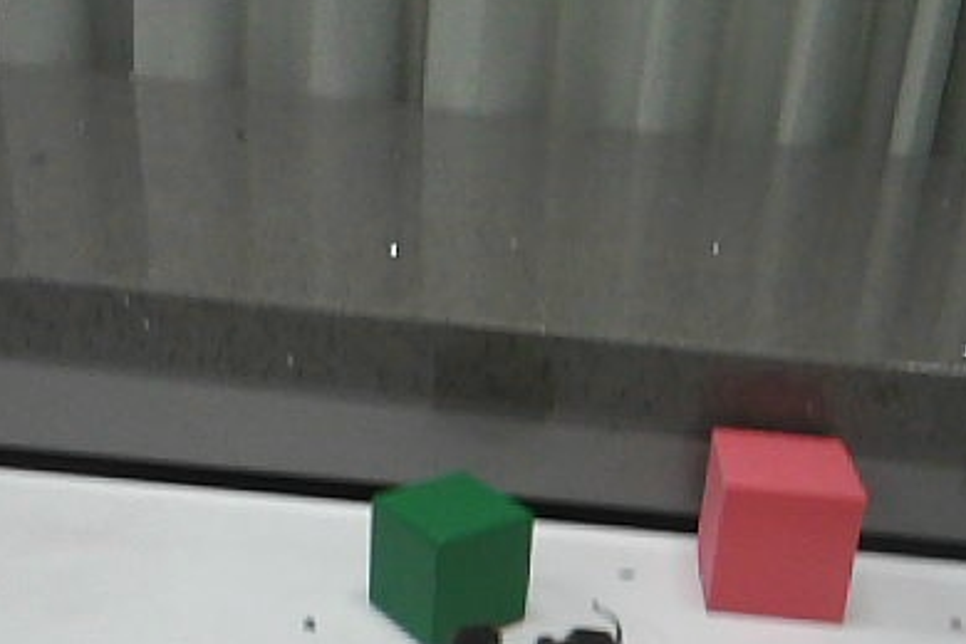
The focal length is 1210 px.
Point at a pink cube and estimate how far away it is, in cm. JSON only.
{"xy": [783, 494], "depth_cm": 50.3}
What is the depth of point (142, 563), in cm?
52.5
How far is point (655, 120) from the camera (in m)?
1.166
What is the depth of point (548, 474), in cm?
59.3
